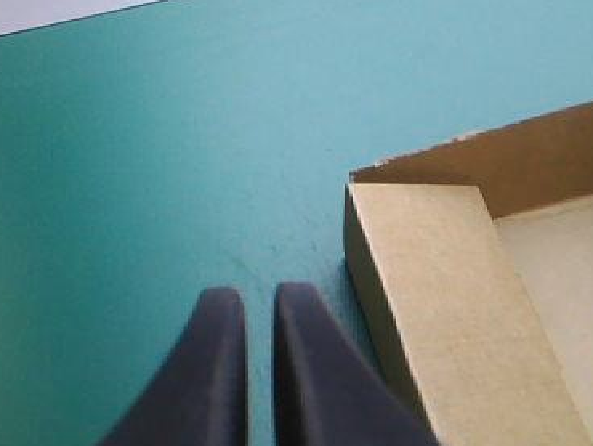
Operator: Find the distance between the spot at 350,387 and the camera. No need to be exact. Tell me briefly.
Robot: The depth at the spot at 350,387 is 89 millimeters.
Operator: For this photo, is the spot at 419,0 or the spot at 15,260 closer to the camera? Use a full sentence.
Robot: Of the spot at 419,0 and the spot at 15,260, the one in front from the camera's view is the spot at 15,260.
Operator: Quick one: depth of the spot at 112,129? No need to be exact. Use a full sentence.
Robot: The spot at 112,129 lies at roughly 600 millimeters from the camera.
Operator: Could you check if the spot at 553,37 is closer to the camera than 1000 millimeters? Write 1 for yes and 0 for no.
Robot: 1
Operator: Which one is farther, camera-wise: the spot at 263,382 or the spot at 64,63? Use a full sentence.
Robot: Between the spot at 263,382 and the spot at 64,63, the greater distance from the camera belongs to the spot at 64,63.
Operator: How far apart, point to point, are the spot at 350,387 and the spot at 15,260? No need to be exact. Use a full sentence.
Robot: A straight line from the spot at 350,387 to the spot at 15,260 would be 508 millimeters long.
